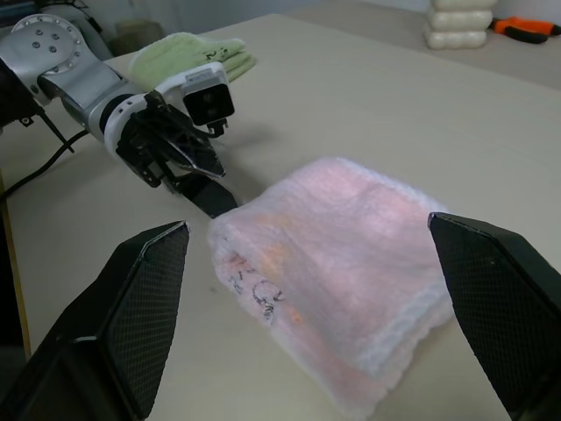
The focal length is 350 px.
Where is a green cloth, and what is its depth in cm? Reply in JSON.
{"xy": [181, 52], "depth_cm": 53.6}
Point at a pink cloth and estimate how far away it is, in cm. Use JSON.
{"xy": [328, 258], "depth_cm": 21.5}
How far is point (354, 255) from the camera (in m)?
0.216
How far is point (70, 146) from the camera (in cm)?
40.9
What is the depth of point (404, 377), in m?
0.185
